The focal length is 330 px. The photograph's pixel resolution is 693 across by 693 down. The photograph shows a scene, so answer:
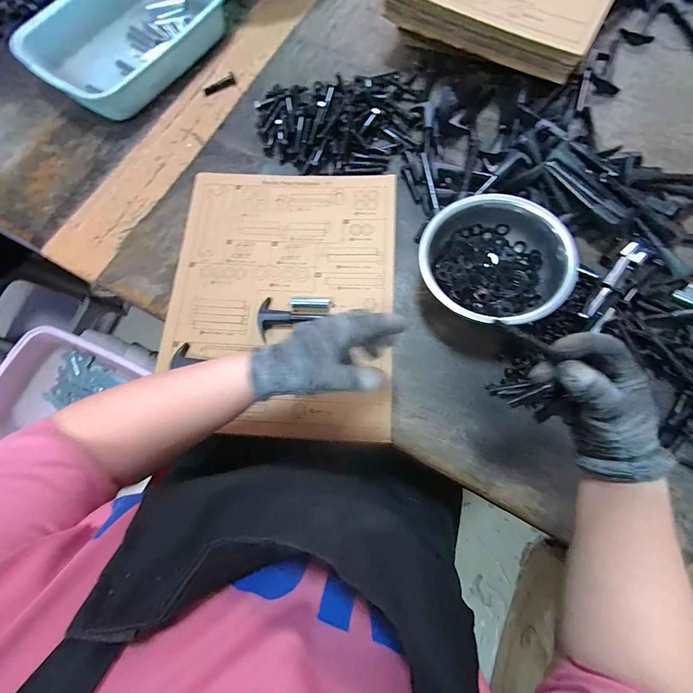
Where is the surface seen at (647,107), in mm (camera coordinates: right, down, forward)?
(492, -390, 531)

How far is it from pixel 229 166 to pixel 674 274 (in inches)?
25.48

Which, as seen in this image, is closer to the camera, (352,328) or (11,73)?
(352,328)

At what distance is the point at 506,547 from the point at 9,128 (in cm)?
154.8

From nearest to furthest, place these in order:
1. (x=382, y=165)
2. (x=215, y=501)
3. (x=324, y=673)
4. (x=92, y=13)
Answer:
1. (x=324, y=673)
2. (x=215, y=501)
3. (x=382, y=165)
4. (x=92, y=13)

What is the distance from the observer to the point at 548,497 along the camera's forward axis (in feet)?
1.246

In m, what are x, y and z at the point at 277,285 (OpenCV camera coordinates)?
(-0.095, -0.084, 0.447)

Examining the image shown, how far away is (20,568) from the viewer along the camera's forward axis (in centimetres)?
16.0

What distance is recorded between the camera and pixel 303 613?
190mm

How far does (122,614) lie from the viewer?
5.87 inches

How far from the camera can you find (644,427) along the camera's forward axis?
249 mm

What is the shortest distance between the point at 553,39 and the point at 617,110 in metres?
0.172

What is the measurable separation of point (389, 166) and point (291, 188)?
160mm

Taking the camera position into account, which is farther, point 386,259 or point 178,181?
point 178,181

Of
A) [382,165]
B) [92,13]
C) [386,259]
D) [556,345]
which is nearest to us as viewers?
[556,345]

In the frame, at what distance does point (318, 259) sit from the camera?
1.489 feet

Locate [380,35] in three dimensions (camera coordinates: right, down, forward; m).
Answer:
(0.064, -0.576, 0.603)

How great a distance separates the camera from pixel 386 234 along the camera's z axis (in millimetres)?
457

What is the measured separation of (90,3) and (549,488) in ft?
3.405

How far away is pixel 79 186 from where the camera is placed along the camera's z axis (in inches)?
20.69

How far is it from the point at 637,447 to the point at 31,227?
31.77 inches

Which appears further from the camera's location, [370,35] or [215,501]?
[370,35]

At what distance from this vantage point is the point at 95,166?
0.531m
